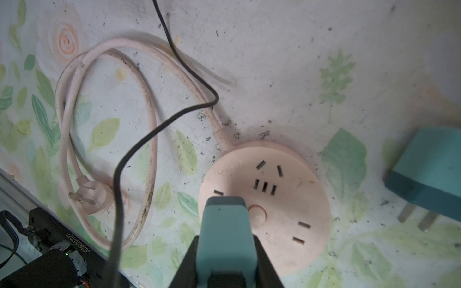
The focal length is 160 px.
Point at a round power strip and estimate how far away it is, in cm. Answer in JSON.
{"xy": [261, 172], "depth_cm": 11.7}
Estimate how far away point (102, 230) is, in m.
0.225
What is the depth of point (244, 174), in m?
0.121
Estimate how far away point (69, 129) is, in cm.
20.0
